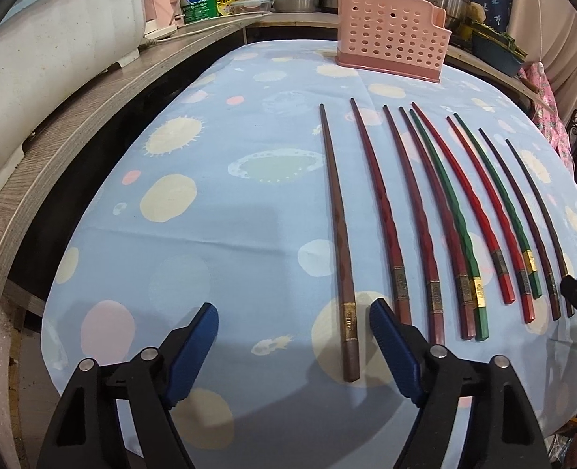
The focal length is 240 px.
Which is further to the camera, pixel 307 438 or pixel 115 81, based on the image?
pixel 115 81

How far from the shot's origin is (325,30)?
48.3 centimetres

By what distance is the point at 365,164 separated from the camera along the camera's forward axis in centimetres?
17.6

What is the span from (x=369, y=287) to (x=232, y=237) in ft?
0.28

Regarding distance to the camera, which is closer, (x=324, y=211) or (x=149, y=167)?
(x=324, y=211)

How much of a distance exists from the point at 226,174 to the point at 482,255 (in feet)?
0.65

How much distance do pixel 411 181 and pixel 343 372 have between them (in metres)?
0.14

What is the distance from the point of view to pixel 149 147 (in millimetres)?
205

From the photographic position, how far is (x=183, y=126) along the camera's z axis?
22.0 cm

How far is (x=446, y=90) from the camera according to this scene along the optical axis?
0.28 metres

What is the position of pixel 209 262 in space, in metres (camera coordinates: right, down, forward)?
(-0.046, 0.016, 0.136)

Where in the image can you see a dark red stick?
[382,211]

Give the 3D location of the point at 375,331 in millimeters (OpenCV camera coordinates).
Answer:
(42, 46, 105)

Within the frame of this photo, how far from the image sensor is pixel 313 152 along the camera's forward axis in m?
0.18

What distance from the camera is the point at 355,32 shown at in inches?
10.24

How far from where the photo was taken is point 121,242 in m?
0.15

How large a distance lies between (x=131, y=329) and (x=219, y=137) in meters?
0.17

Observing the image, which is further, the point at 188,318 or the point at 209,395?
the point at 188,318
